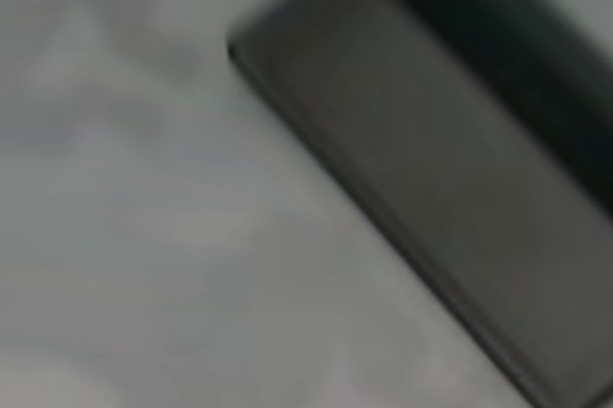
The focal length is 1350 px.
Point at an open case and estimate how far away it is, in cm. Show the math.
Location: (495, 206)
Edge pixels: (364, 212), (563, 13)
Apparent size = √((563 − 364)² + (212 − 13)²) = 281 px
True size ≈ 8.7 cm
Depth = focal length × true size ÷ apparent size = 1350 × 8.7 ÷ 281 = 41.8 cm
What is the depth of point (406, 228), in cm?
40.4
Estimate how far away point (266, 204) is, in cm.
42.4
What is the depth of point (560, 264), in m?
0.390
